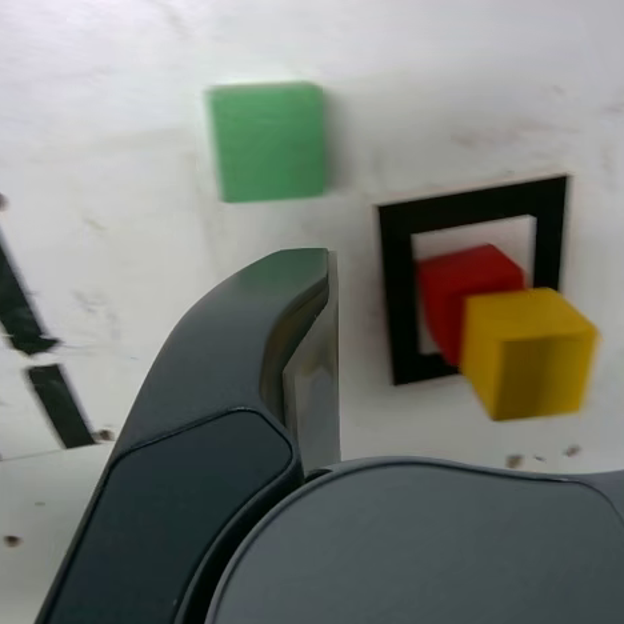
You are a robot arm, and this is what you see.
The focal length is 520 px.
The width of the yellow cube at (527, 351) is 54 millimetres.
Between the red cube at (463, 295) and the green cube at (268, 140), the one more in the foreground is the green cube.
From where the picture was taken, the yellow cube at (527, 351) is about 198 millimetres away.
